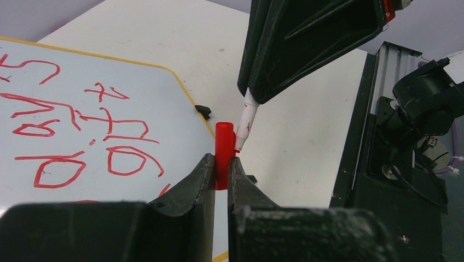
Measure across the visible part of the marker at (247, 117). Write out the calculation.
Physical size: about 3.5 cm
Endpoints: (240, 151), (252, 97)
Size in the image = sqrt((252 - 240)^2 + (151 - 97)^2) = 55 px
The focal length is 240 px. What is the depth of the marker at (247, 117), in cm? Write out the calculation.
Depth = focal length * physical size / size in the image = 240 * 3.5 / 55 = 15.3 cm
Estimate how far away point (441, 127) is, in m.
0.342
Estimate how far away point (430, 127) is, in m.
0.343
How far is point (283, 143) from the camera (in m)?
0.424
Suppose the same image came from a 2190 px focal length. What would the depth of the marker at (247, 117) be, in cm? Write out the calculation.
Depth = focal length * physical size / size in the image = 2190 * 3.5 / 55 = 139.4 cm
